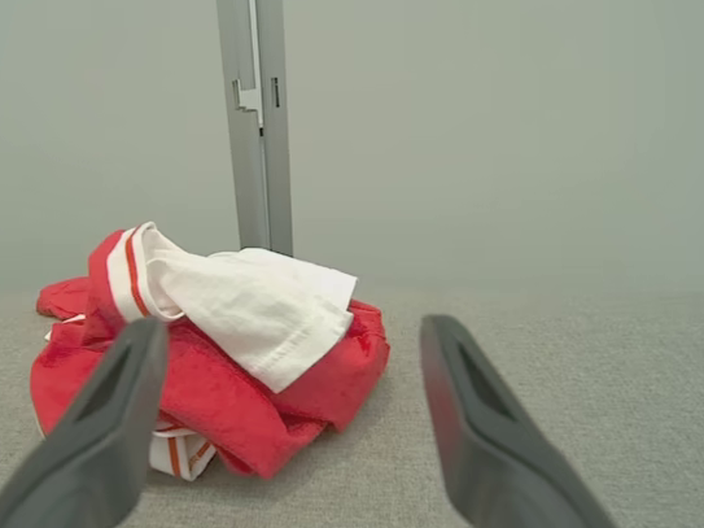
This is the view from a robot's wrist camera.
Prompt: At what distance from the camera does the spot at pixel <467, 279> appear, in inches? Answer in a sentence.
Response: The camera sees the spot at pixel <467, 279> at a depth of 34.1 in.

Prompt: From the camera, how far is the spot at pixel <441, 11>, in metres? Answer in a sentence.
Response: The camera sees the spot at pixel <441, 11> at a depth of 0.746 m.

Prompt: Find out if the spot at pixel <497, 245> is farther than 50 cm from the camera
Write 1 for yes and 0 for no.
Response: 1

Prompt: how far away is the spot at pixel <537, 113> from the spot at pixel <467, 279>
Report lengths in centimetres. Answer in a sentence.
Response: The 3D distance between the spot at pixel <467, 279> and the spot at pixel <537, 113> comes to 22.2 cm.

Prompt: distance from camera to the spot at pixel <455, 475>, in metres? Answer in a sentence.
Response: Relative to the camera, the spot at pixel <455, 475> sits at a depth of 0.089 m.

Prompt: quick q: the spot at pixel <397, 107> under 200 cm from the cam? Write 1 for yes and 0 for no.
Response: 1

